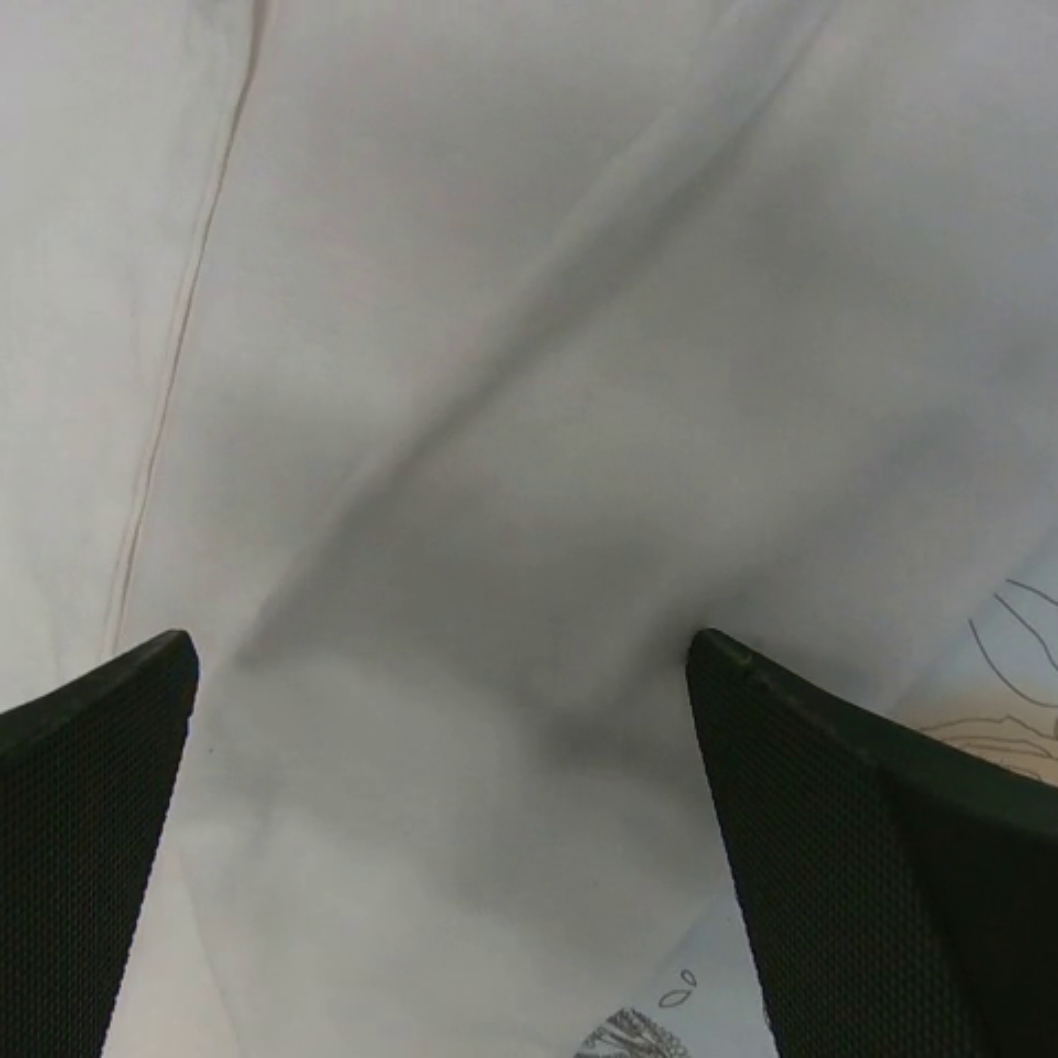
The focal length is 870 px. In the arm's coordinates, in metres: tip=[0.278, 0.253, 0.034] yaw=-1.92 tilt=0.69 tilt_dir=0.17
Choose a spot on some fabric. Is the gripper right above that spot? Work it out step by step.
Fabric: pixel (627, 325)
Spot straight below the gripper: (481, 610)
Gap right in the picture ≈ 0.026 m
Gap up in the picture ≈ 0.054 m
Picture right, in the arm's axes = (cos(yaw), sin(yaw)) = (cos(-1.92), sin(-1.92)) = (-0.342, -0.940)
Picture up, in the arm's axes = (-sin(yaw), cos(yaw)) = (0.940, -0.342)
Move = gap right × picture right + gap up × picture up = 0.026 × (-0.342, -0.940) + 0.054 × (0.940, -0.342) = (0.042, -0.043) m
Target = tip + move = (0.278, 0.253) + (0.042, -0.043) = (0.320, 0.210) m
Length of the move = √(0.042² + (-0.043)²) = 0.060 m
Lined up (within 0.02 m)? 0.060 ≥ 0.02, so no
